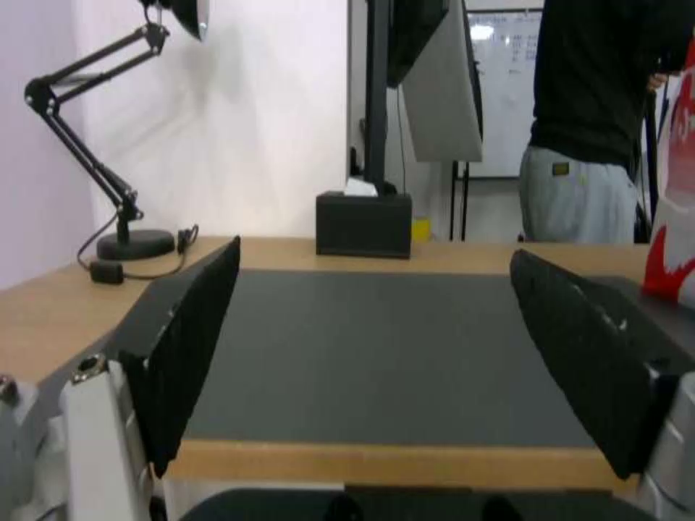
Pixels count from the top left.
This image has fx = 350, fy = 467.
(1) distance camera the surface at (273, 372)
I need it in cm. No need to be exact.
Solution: The camera is 35 cm from the surface at (273, 372).
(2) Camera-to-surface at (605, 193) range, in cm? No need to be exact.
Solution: That's 113 cm.
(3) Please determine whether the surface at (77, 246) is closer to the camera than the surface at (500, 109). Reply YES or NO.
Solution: YES.
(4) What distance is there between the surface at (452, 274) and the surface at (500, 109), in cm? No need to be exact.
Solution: Close to 238 cm.
